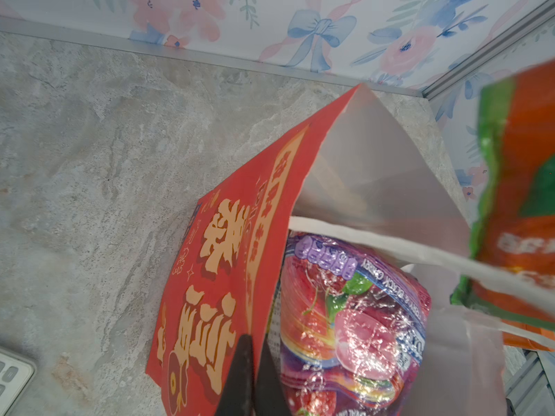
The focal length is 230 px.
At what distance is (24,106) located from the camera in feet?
0.837

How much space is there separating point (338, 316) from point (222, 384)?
2.62 inches

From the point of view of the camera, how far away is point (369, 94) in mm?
106

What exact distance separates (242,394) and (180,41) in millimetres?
482

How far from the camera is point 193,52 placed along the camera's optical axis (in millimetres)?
401

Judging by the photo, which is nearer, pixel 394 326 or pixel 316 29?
pixel 394 326

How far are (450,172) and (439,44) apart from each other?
307mm

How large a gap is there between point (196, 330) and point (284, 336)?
0.054m

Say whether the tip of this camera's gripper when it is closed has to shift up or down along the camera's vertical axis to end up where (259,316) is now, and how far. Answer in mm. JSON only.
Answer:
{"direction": "up", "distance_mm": 18}

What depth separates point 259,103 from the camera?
1.429ft

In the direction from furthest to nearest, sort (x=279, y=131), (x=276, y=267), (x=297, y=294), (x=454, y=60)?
(x=454, y=60)
(x=279, y=131)
(x=297, y=294)
(x=276, y=267)

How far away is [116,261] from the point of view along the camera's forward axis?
0.857 feet

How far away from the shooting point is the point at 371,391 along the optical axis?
13.3 cm

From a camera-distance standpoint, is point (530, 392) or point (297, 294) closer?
point (297, 294)

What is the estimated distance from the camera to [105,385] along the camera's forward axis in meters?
0.228

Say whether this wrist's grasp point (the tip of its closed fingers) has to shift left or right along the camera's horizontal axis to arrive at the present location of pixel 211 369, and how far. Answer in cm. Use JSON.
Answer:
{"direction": "left", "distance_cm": 2.2}

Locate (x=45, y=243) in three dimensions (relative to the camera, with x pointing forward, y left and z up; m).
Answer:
(0.233, 0.257, -0.037)

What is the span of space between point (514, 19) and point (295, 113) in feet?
1.918

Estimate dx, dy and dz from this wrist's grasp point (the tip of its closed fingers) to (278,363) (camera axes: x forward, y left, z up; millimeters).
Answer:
(21, -10, -18)

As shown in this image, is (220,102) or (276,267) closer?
(276,267)

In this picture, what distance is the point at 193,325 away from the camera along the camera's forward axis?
0.447 ft

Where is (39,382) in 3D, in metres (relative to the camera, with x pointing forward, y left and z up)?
(0.203, 0.235, -0.161)

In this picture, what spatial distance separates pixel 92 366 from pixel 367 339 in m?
0.278

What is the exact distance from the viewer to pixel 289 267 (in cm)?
12.2

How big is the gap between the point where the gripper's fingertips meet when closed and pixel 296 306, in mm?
33

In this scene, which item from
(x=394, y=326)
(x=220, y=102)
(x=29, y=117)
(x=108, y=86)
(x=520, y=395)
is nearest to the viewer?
(x=394, y=326)

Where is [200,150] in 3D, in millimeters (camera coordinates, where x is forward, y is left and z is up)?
(353, 121, 82)
